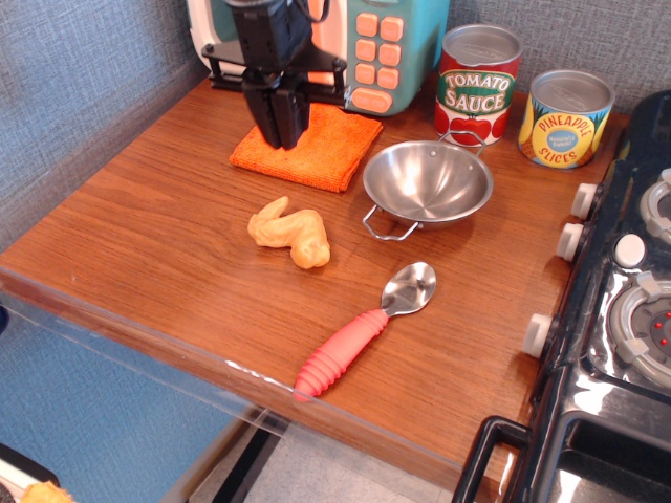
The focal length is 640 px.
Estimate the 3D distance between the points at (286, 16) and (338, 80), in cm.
4.9
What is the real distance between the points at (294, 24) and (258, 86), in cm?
4.6
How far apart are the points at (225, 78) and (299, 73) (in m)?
0.055
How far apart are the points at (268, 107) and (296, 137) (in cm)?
2.7
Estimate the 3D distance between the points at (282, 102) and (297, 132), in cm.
2.5
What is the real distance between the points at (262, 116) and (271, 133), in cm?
1.6
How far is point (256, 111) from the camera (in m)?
0.427
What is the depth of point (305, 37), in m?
0.412
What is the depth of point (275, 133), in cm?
44.6
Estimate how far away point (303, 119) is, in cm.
44.4
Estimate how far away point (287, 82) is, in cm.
40.8
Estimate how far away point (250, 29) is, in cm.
38.3
